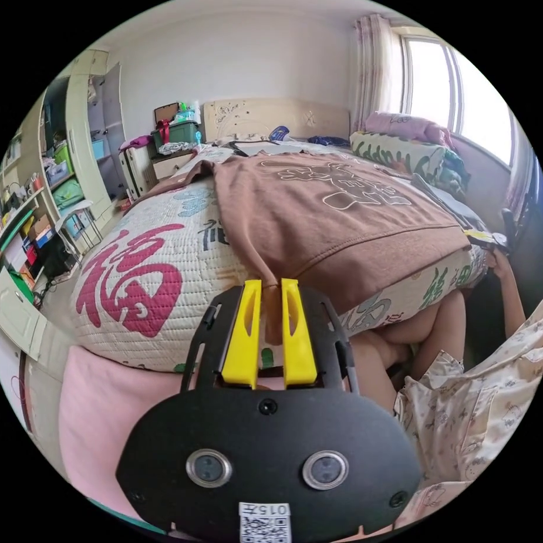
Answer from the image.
<question>How far away from the viewer does pixel (x=196, y=194) sit?
(A) 923 millimeters
(B) 543 millimeters</question>
<answer>B</answer>
<question>Camera-to-pixel (x=200, y=167) range?
(A) 1287 millimeters
(B) 653 millimeters
(C) 331 millimeters</question>
<answer>B</answer>
<question>Measure pixel (x=174, y=356) to pixel (x=368, y=198), straight line.
(A) 366 millimeters
(B) 690 millimeters</question>
<answer>B</answer>
